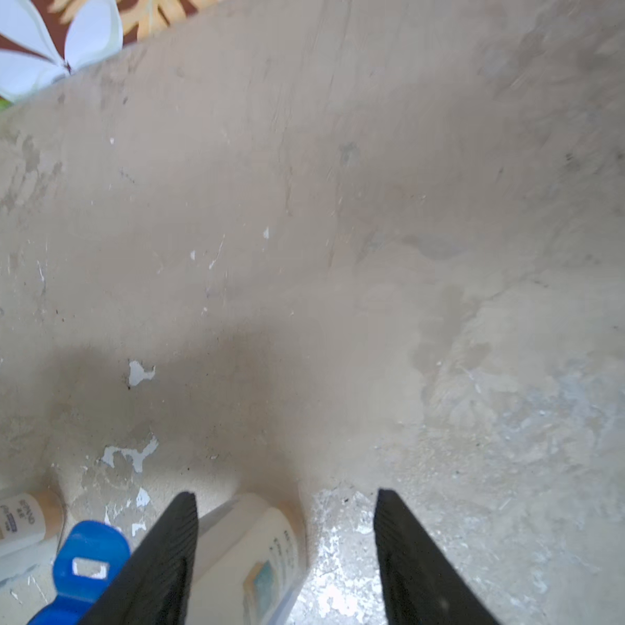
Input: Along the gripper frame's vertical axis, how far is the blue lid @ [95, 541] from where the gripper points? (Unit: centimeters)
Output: 4.0 centimeters down
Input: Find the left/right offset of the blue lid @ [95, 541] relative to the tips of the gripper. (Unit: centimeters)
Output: 6.9 centimeters left
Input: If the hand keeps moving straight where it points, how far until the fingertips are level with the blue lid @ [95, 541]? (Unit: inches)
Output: 0.7 inches
